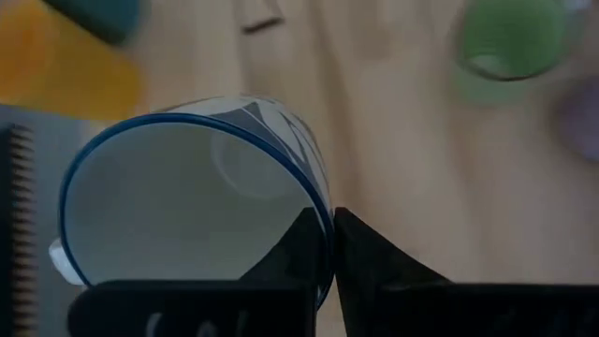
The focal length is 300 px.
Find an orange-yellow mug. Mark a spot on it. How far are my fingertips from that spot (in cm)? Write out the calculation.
Where the fingertips would meet: at (329, 224), depth ≈ 11.0 cm
Orange-yellow mug: at (69, 78), depth ≈ 24.1 cm
Forward = object depth − fingertip depth = 24.1 − 11.0 = 13.1 cm
Right of the fingertips ≈ -19.6 cm
Down from the fingertips ≈ -9.4 cm
Distance = √(forward² + right² + down²) = √(13.1² + (-19.6)² + (-9.4)²) = 25.4 cm
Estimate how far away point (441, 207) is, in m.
0.349
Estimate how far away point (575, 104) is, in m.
0.302
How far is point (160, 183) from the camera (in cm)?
12.1
